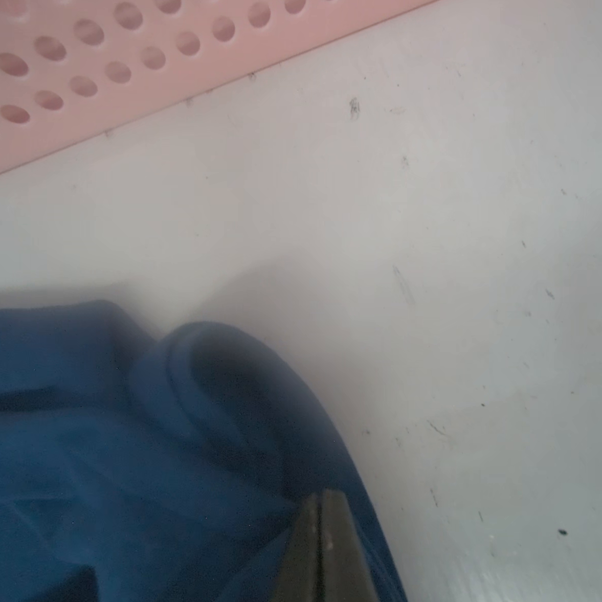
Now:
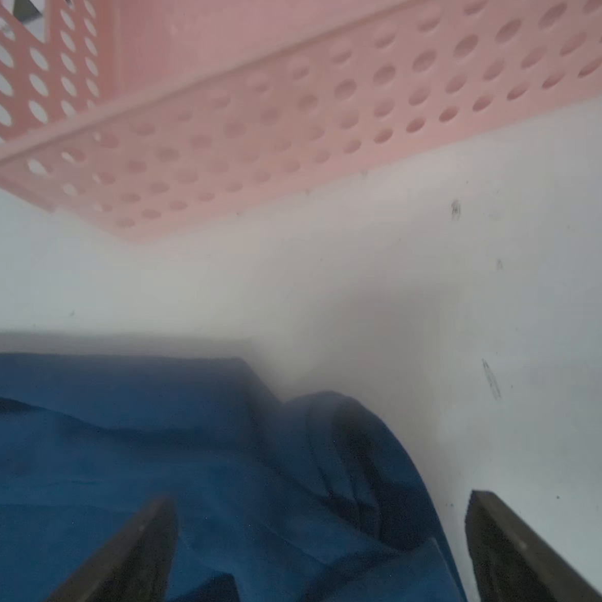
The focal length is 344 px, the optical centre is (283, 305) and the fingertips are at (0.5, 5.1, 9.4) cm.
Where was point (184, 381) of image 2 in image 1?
[33, 333]
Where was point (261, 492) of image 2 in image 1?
[127, 448]
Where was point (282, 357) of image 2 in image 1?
[164, 294]
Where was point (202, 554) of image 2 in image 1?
[56, 545]
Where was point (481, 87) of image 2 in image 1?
out of view
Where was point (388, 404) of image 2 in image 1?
[298, 328]
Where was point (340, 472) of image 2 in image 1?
[219, 416]
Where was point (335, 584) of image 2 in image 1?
[229, 553]
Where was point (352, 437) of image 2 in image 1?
[235, 371]
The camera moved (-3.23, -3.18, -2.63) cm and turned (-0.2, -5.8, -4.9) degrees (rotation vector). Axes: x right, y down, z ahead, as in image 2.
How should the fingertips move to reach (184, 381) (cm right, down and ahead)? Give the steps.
Same point in image 1: (33, 333)
Lens distortion: small
Without the rotation = (33, 333) rotated by (0.2, 5.8, 4.9) degrees = (81, 311)
Shift in x = 81 - 184 = -103 px
Pixels from centre = 81 - 283 = -202 px
Depth = (focal length · move right - pixels from centre · move ahead) / shift = (344 · (-3.23) - (-202) · (-2.63)) / (-103) = (-1111.12 - 531.26) / (-103) = -1642.38 / (-103) = 15.9 cm
Right of the camera ≈ -4.6 cm
Down from the camera ≈ 3.3 cm
From the fingertips = (right, down, depth) - fingertips = (-4.6, 3.3, 15.9) - (0.5, 5.1, 9.4) = (-5.1, -1.8, 6.5) cm
Between the fingers? no
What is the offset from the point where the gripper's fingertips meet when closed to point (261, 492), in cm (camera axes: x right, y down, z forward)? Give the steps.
Same point in image 1: (127, 448)
Lens distortion: small
Without the rotation = (127, 448) rotated by (0.2, 5.8, 4.9) degrees = (157, 429)
Shift in x = 157 - 261 = -104 px
Pixels from centre = 157 - 283 = -126 px
Depth = (focal length · move right - pixels from centre · move ahead) / shift = (344 · (-3.23) - (-126) · (-2.63)) / (-104) = (-1111.12 - 331.38) / (-104) = -1442.5 / (-104) = 13.9 cm
Right of the camera ≈ -0.9 cm
Down from the camera ≈ 7.1 cm
From the fingertips = (right, down, depth) - fingertips = (-0.9, 7.1, 13.9) - (0.5, 5.1, 9.4) = (-1.4, 2.0, 4.5) cm
Between the fingers? no
